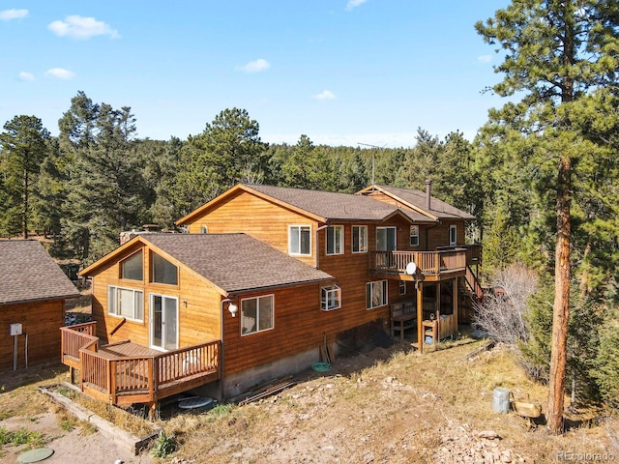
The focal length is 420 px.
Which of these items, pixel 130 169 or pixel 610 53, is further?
pixel 130 169

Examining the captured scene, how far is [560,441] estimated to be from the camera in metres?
10.2

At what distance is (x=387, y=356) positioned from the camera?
1755 cm

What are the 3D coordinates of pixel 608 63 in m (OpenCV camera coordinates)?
(6.81, -3.84, 9.52)

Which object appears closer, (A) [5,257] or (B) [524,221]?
(A) [5,257]

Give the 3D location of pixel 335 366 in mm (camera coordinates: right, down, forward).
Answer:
(989, 5206, 16141)

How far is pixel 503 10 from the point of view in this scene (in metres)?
10.8

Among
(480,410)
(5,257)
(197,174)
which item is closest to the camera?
(480,410)

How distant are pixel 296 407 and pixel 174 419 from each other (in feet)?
11.0

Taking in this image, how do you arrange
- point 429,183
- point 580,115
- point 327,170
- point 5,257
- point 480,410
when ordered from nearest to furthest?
point 580,115 → point 480,410 → point 5,257 → point 429,183 → point 327,170

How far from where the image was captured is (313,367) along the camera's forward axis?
51.7ft

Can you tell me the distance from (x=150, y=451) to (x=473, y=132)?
1135 cm

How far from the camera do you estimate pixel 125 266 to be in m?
16.0

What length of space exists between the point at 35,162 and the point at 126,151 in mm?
7614

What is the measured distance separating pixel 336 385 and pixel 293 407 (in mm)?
2220

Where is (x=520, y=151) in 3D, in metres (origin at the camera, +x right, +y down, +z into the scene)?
(5.26, -2.01, 10.41)

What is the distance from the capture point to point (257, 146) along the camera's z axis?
127ft

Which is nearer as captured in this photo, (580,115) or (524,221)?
(580,115)

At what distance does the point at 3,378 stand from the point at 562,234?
18287 mm

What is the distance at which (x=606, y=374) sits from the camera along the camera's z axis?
11.1 metres

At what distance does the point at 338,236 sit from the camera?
17719 millimetres

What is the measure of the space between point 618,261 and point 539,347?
12.5ft

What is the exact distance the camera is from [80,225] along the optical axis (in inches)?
1314
